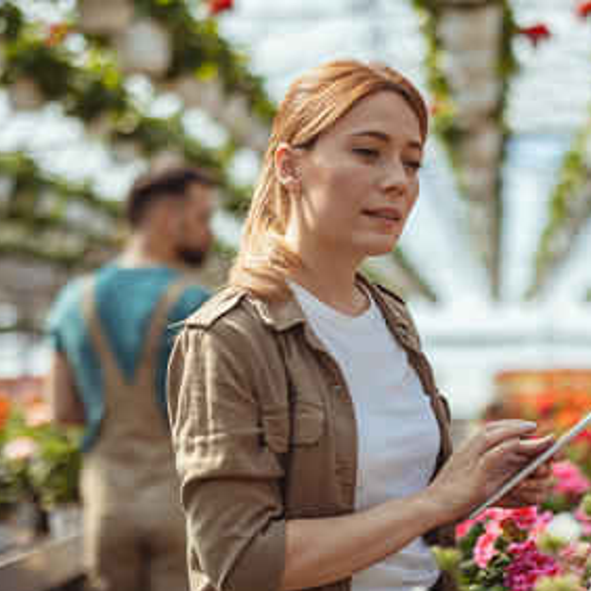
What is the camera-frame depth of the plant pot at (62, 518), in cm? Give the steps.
Edges: (48, 519), (81, 519)
Real size parallel to the image plane ≈ 16.0 cm
Apparent size = 81 - 48 = 33 px
Focal length ≈ 890 px
Depth = focal length × real size / apparent size = 890 × 16.0 / 33 = 431.5 cm
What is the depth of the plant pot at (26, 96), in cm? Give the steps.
Edges: (8, 99), (45, 99)
Real size parallel to the image plane ≈ 24.1 cm
Apparent size = 45 - 8 = 37 px
Depth = focal length × real size / apparent size = 890 × 24.1 / 37 = 579.7 cm
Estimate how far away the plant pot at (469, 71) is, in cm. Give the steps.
Edges: (442, 68), (496, 68)
Real size parallel to the image plane ≈ 30.0 cm
Apparent size = 496 - 442 = 54 px
Depth = focal length × real size / apparent size = 890 × 30.0 / 54 = 494.4 cm
